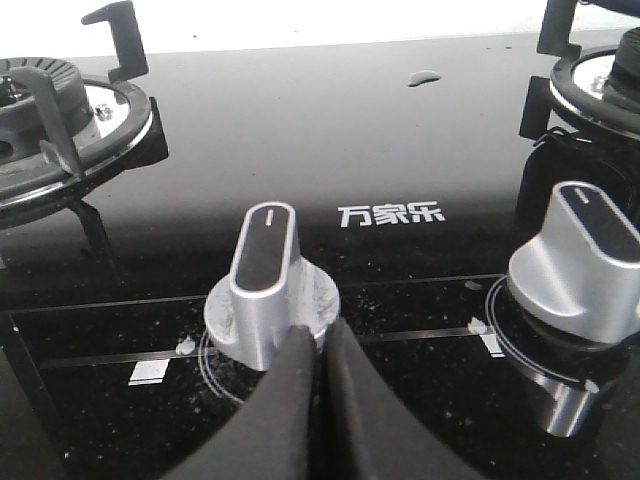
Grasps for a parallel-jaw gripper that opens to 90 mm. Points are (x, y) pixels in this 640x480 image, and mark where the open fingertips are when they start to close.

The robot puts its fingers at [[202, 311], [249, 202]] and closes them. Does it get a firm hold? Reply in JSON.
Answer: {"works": false, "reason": "finger_hits_object"}

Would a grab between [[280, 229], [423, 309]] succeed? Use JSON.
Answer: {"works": false, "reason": "slips"}

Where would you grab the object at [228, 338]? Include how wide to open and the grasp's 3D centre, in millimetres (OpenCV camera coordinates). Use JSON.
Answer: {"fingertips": [[185, 380], [340, 271]], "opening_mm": 65, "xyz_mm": [-16, 33, 161]}

